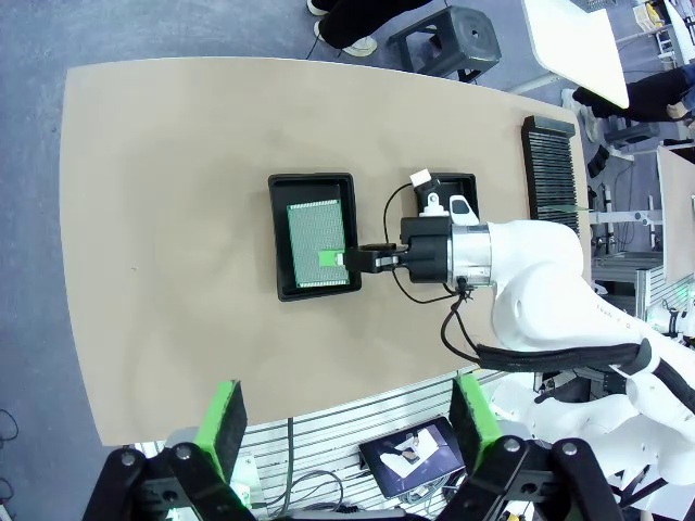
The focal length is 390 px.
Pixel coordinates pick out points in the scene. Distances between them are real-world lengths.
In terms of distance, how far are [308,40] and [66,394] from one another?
1733 millimetres

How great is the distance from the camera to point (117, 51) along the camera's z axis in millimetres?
1152

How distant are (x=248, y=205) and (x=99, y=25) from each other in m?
1.29

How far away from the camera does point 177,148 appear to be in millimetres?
526

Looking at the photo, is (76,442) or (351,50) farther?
(351,50)

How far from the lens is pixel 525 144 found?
814mm

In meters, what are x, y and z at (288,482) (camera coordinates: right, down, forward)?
(-0.124, 0.449, 0.719)

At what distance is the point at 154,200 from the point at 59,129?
3.438 ft

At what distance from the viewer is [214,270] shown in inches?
22.12

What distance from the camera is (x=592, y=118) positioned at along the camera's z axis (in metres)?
2.31

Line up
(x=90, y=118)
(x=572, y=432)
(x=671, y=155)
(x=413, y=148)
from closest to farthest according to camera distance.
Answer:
1. (x=90, y=118)
2. (x=413, y=148)
3. (x=572, y=432)
4. (x=671, y=155)

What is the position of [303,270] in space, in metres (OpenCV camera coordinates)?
(-0.067, 0.008, 0.589)

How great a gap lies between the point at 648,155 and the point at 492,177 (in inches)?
138.60

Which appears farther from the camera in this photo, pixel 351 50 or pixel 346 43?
pixel 351 50

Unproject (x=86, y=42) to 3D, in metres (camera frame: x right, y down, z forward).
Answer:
(-1.011, -0.862, 1.088)

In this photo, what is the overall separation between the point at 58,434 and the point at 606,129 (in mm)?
3930

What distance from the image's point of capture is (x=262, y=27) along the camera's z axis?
138.3cm

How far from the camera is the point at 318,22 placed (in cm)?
147.1

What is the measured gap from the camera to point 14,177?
1.03 m

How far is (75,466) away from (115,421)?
1144 mm

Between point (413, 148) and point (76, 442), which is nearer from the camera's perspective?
point (413, 148)

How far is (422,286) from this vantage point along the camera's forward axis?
71.8cm

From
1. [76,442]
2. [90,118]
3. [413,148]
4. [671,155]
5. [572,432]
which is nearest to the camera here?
[90,118]
